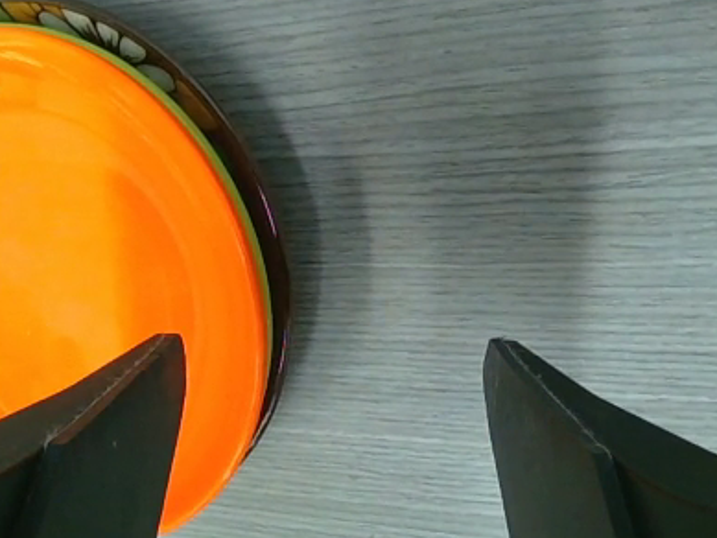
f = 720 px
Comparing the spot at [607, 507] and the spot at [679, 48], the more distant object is the spot at [679, 48].
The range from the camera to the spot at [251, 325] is 18 centimeters.
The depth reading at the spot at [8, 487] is 7 centimeters.
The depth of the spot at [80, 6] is 18 centimeters.
